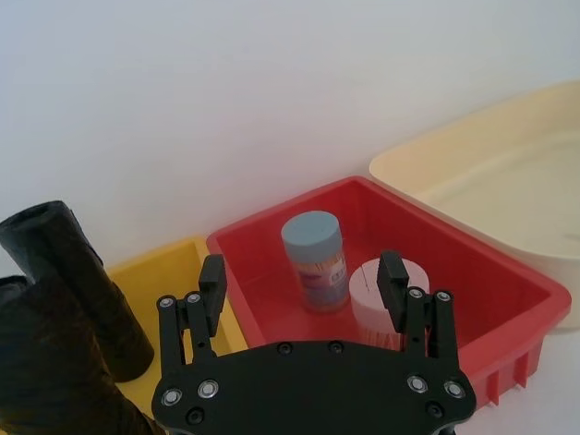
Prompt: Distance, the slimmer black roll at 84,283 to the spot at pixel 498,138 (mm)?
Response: It comes to 515 millimeters.

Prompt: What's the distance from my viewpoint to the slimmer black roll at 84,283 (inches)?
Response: Close to 10.6 inches.

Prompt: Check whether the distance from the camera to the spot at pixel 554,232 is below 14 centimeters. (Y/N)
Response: N

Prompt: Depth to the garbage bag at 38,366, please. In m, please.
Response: I'd say 0.167 meters.

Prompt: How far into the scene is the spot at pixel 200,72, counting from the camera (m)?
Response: Looks like 0.337 meters.

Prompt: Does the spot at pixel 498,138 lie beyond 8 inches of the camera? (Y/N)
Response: Y

